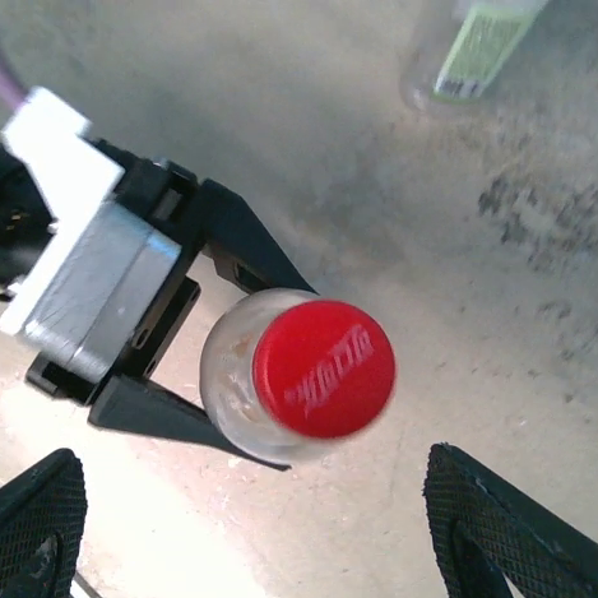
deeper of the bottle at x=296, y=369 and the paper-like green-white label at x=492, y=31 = The paper-like green-white label
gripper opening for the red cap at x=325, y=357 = 29 mm
